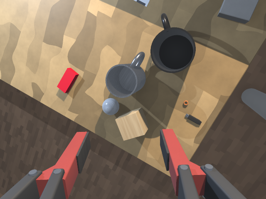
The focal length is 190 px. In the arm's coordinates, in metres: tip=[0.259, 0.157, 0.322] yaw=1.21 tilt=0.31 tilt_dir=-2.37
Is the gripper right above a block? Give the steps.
Block: at (132, 124)
Where the gripper would land: (165, 89)
Error right in the image ~ -0.069 m
Error up in the image ~ -0.073 m
Image right, in the arm's axes = (cos(yaw), sin(yaw)) = (cos(1.21), sin(1.21)) = (0.353, 0.936)
Image up, in the arm's axes = (-sin(yaw), cos(yaw)) = (-0.936, 0.353)
Move = error right * image right + error up * image up = -0.069 * (0.353, 0.936) + (-0.073) * (-0.936, 0.353) = (0.044, -0.090) m
Goal = tip + move = (0.259, 0.157) + (0.044, -0.090) = (0.303, 0.067) m
Length of the move = sqrt(0.044**2 + (-0.090)**2) = 0.100 m
Lined up (within 0.02 m)? 0.100 >= 0.02, so no
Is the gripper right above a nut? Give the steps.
Nut: at (185, 103)
Where the gripper would land: (165, 89)
Error right in the image ~ 0.046 m
Error up in the image ~ -0.034 m
Image right, in the arm's axes = (cos(yaw), sin(yaw)) = (cos(1.21), sin(1.21)) = (0.353, 0.936)
Image up, in the arm's axes = (-sin(yaw), cos(yaw)) = (-0.936, 0.353)
Move = error right * image right + error up * image up = 0.046 * (0.353, 0.936) + (-0.034) * (-0.936, 0.353) = (0.048, 0.031) m
Goal = tip + move = (0.259, 0.157) + (0.048, 0.031) = (0.307, 0.188) m
Length of the move = sqrt(0.048**2 + 0.031**2) = 0.057 m
Lined up (within 0.02 m)? 0.057 >= 0.02, so no
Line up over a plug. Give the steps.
Plug: at (193, 119)
Where the gripper would land: (165, 89)
Error right in the image ~ 0.065 m
Error up in the image ~ -0.070 m
Image right, in the arm's axes = (cos(yaw), sin(yaw)) = (cos(1.21), sin(1.21)) = (0.353, 0.936)
Image up, in the arm's axes = (-sin(yaw), cos(yaw)) = (-0.936, 0.353)
Move = error right * image right + error up * image up = 0.065 * (0.353, 0.936) + (-0.070) * (-0.936, 0.353) = (0.088, 0.036) m
Goal = tip + move = (0.259, 0.157) + (0.088, 0.036) = (0.347, 0.193) m
Length of the move = sqrt(0.088**2 + 0.036**2) = 0.095 m
Lined up before the move (within 0.02 m)? 0.095 >= 0.02, so no
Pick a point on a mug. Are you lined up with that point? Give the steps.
Mug: at (172, 48)
Where the gripper would land: (165, 89)
Error right in the image ~ 0.017 m
Error up in the image ~ 0.094 m
Image right, in the arm's axes = (cos(yaw), sin(yaw)) = (cos(1.21), sin(1.21)) = (0.353, 0.936)
Image up, in the arm's axes = (-sin(yaw), cos(yaw)) = (-0.936, 0.353)
Move = error right * image right + error up * image up = 0.017 * (0.353, 0.936) + 0.094 * (-0.936, 0.353) = (-0.082, 0.049) m
Goal = tip + move = (0.259, 0.157) + (-0.082, 0.049) = (0.177, 0.206) m
Length of the move = sqrt((-0.082)**2 + 0.049**2) = 0.096 m
Lined up (within 0.02 m)? 0.096 >= 0.02, so no
